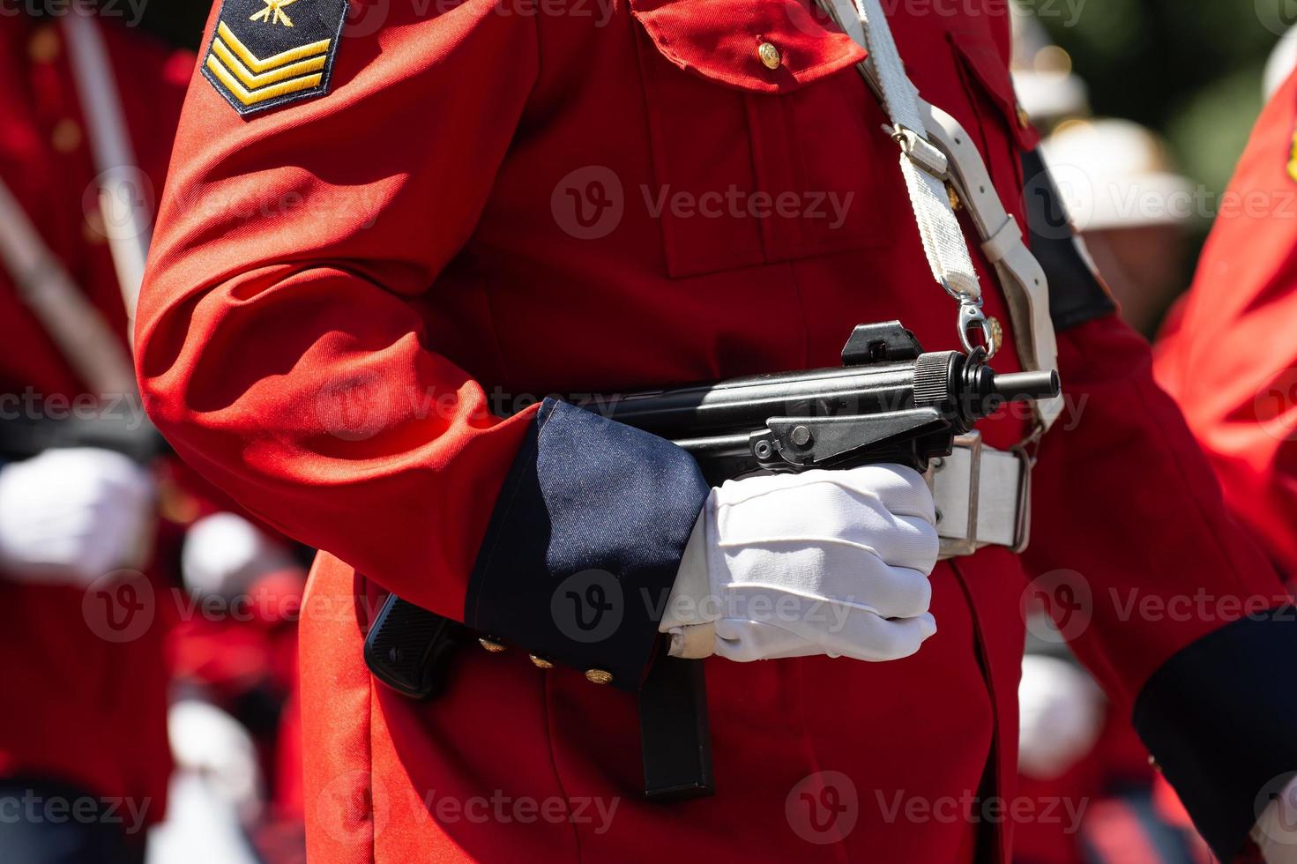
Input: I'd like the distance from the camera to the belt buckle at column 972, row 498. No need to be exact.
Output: 121 cm
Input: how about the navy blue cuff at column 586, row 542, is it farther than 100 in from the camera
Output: no
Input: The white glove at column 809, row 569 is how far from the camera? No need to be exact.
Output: 107 cm
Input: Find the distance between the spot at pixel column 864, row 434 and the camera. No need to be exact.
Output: 110 cm
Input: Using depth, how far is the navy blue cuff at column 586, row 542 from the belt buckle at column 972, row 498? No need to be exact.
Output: 23 cm
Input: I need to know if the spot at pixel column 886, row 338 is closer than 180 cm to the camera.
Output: yes
